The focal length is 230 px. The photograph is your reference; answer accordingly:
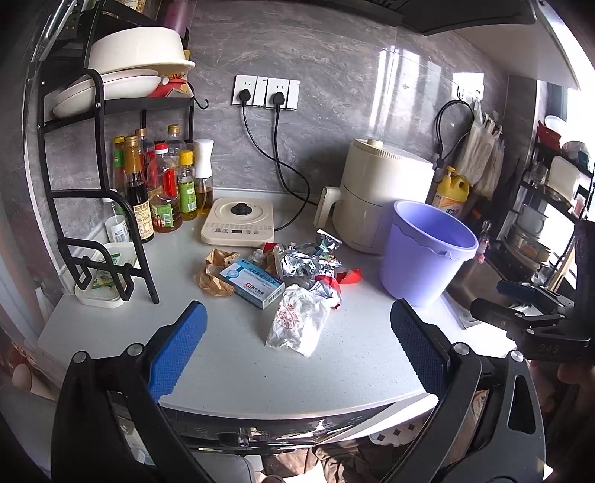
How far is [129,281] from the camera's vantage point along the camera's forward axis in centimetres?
29.5

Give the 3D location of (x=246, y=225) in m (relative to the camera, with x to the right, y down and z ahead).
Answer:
(-0.122, -0.031, 0.542)

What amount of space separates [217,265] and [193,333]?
1.153 feet

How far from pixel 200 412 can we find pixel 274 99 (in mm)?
668

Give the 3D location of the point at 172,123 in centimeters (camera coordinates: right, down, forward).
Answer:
(-35.5, -32.9, 52.3)

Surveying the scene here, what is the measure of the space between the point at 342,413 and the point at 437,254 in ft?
0.93

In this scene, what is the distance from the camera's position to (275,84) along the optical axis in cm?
50.9

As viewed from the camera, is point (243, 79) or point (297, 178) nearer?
point (243, 79)

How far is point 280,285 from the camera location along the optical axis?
394mm

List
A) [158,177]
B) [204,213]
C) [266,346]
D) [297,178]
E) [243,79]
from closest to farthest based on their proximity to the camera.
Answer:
[266,346]
[158,177]
[243,79]
[204,213]
[297,178]

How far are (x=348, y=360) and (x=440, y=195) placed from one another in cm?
65.9

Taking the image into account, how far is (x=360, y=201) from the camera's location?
1.641ft

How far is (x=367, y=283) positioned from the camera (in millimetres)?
464

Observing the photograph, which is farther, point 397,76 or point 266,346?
point 397,76

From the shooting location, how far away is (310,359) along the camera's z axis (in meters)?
0.30

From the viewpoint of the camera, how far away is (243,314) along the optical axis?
0.35m

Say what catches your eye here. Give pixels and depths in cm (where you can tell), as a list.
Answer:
- black dish rack (100, 136)
- empty lilac bucket (427, 252): 33.4 cm
- crumpled white plastic bag (297, 323): 32.5 cm
- cream induction hob (240, 223): 54.9 cm
- cream air fryer (379, 193): 46.7 cm

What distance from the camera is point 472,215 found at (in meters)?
0.74
